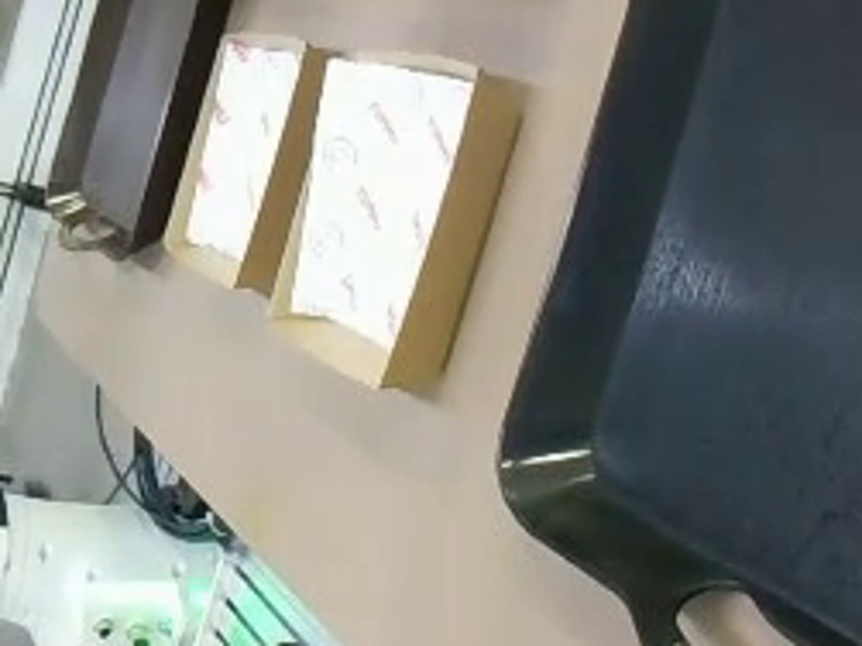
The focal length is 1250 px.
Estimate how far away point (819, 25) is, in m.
0.37
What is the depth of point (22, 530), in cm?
103.5
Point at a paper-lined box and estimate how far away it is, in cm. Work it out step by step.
Position in the image: (238, 204)
Edges: (216, 278), (282, 40)
Apparent size = sqrt((282 - 216)**2 + (278 - 40)**2) = 247 px
True size ~ 14.7 cm
Distance = focal length * true size / apparent size = 1250 * 14.7 / 247 = 74.4 cm
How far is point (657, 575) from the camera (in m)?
0.38
